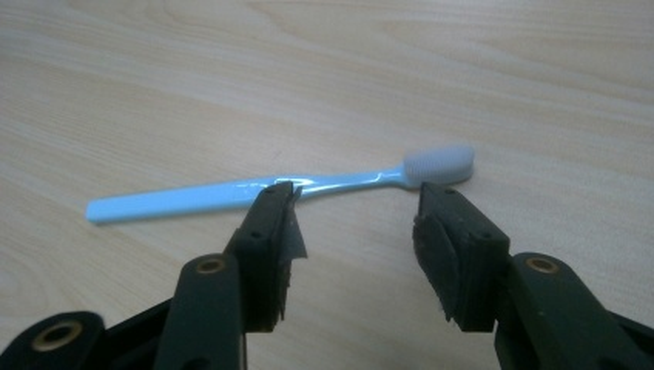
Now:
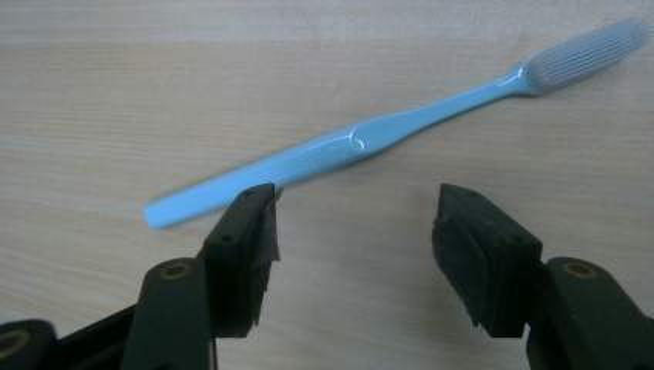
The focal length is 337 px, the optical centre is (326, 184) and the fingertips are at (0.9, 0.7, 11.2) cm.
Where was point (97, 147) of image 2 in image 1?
[85, 147]
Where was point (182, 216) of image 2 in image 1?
[118, 217]
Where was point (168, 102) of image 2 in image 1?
[155, 130]
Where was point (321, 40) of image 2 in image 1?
[276, 118]
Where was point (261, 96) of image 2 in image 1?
[221, 143]
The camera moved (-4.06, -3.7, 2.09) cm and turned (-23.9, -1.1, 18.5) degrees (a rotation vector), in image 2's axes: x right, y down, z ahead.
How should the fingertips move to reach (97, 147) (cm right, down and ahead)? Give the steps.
Same point in image 1: (85, 147)
Lens distortion: small
Corrected for the turn = (85, 147) rotated by (23.9, 1.1, -18.5) degrees = (51, 83)
Shift in y = 83 - 147 = -64 px
Pixels from centre = 83 - 184 = -101 px
Depth = (focal length · move down - pixels from centre · move ahead) / shift = (337 · (-3.7) - (-101) · 2.09) / (-64) = (-1246.9 - (-211.09)) / (-64) = -1035.81 / (-64) = 16.2 cm
Right of the camera = (x - centre x) · depth / focal length = (97 - 326) · 16.2 / 337 = -11.0 cm
Down from the camera = (y - centre y) · depth / focal length = (147 - 184) · 16.2 / 337 = -1.8 cm
From the fingertips = (right, down, depth) - fingertips = (-11.0, -1.8, 16.2) - (0.9, 0.7, 11.2) = (-11.9, -2.5, 5.0) cm
If I closed now, would that point be between the fingertips? no
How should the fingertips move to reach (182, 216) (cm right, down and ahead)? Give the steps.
Same point in image 1: (118, 217)
Lens distortion: small
Corrected for the turn = (118, 217) rotated by (23.9, 1.1, -18.5) degrees = (124, 141)
Shift in y = 141 - 216 = -75 px
Pixels from centre = 141 - 184 = -43 px
Depth = (focal length · move down - pixels from centre · move ahead) / shift = (337 · (-3.7) - (-43) · 2.09) / (-75) = (-1246.9 - (-89.87)) / (-75) = -1157.03 / (-75) = 15.4 cm
Right of the camera = (x - centre x) · depth / focal length = (182 - 326) · 15.4 / 337 = -6.6 cm
Down from the camera = (y - centre y) · depth / focal length = (216 - 184) · 15.4 / 337 = 1.5 cm
From the fingertips = (right, down, depth) - fingertips = (-6.6, 1.5, 15.4) - (0.9, 0.7, 11.2) = (-7.5, 0.8, 4.2) cm
If I closed now, would that point be between the fingertips? no
